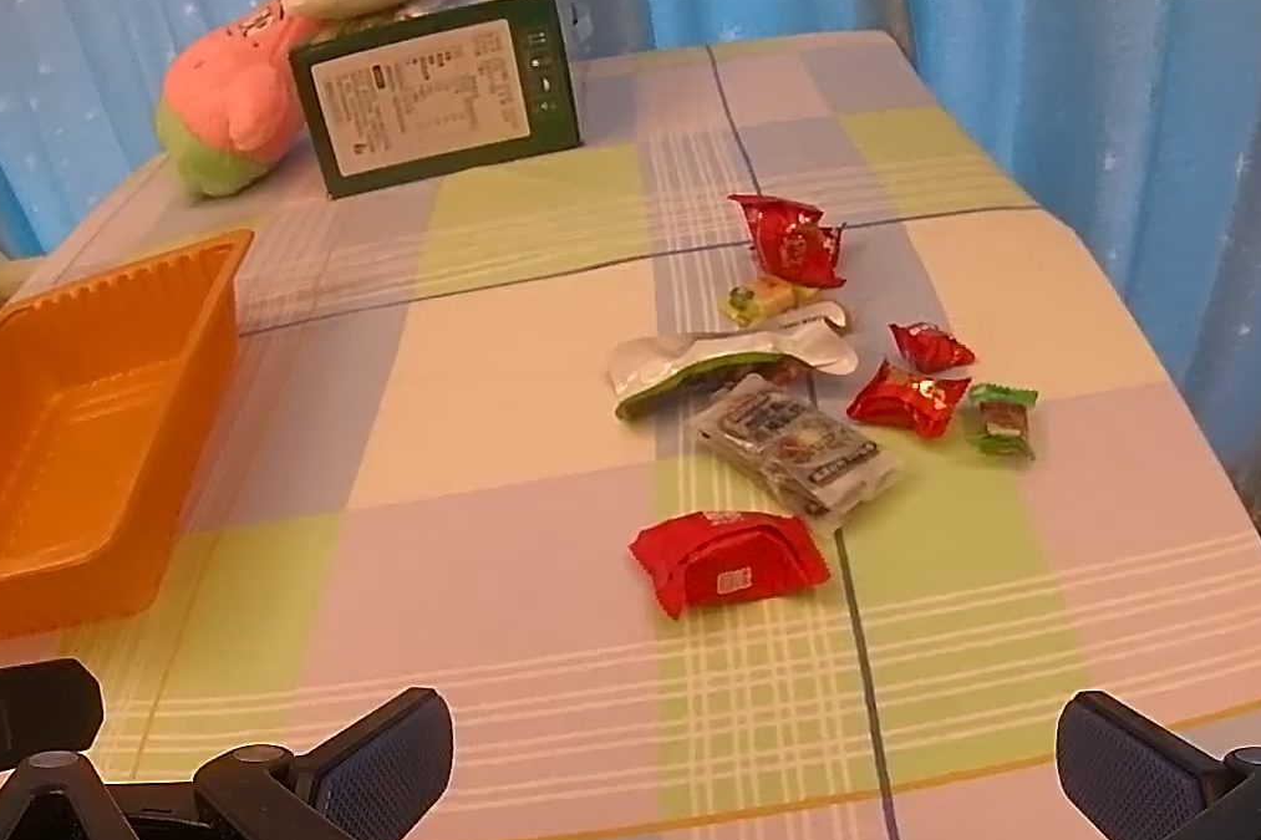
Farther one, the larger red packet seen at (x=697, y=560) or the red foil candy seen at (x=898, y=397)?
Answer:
the red foil candy
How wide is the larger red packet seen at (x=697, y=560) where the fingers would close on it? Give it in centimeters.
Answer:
3.3 centimeters
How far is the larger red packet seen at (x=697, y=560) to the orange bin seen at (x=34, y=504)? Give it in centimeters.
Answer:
41.1 centimeters
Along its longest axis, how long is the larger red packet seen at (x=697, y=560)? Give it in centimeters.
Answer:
6.3 centimeters
